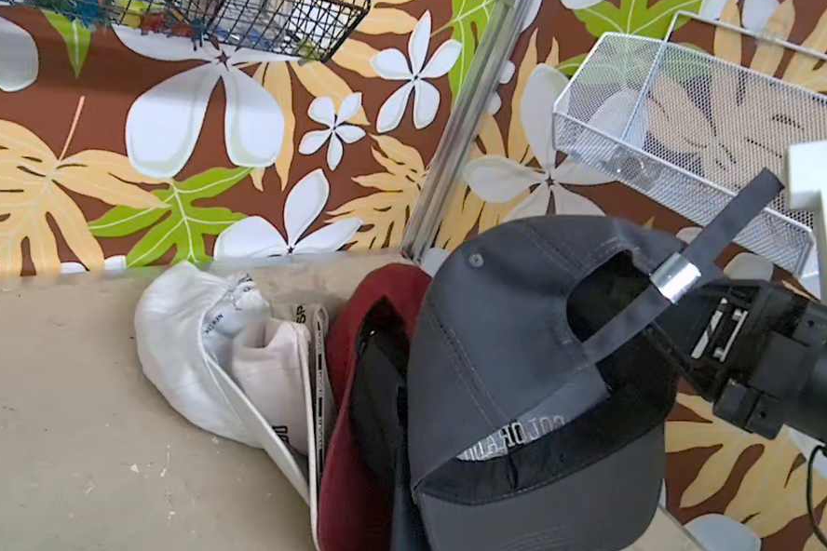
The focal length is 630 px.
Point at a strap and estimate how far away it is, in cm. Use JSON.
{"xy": [648, 308], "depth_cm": 31.3}
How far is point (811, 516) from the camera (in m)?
0.611
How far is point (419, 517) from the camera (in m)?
0.389
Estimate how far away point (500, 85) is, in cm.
85.6
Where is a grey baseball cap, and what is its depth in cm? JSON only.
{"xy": [518, 389], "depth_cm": 34.5}
